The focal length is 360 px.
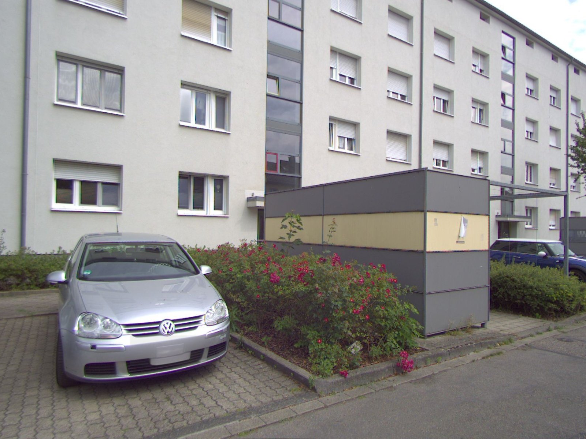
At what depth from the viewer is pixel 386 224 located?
5.53 m

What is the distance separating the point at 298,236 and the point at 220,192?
19.1ft

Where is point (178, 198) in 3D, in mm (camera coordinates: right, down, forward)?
(-3767, -655, 11753)

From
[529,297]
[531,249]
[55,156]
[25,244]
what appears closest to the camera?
[529,297]

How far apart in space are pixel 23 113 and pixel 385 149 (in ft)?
45.5

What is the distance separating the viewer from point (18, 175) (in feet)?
29.8

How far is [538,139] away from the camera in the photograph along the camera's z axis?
25.2 meters

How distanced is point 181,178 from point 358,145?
7607 mm

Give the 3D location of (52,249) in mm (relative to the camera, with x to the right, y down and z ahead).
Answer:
(-6429, 780, 9433)

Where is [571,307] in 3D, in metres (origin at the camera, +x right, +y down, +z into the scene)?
(5.26, 1.60, 6.99)

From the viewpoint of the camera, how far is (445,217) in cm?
530

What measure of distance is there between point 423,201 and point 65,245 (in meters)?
9.35

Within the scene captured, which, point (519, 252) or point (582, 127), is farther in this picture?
point (582, 127)

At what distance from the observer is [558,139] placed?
27.0m

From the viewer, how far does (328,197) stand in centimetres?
664

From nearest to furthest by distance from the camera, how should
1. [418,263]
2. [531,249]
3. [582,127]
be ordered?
[418,263], [531,249], [582,127]

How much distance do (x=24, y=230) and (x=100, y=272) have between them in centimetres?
575

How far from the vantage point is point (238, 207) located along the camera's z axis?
1253cm

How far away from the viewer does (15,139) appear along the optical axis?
9.01 m

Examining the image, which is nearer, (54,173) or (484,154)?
(54,173)

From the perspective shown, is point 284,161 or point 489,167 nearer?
point 284,161

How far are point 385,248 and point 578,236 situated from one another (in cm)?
1647

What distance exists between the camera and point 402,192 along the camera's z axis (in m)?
5.28
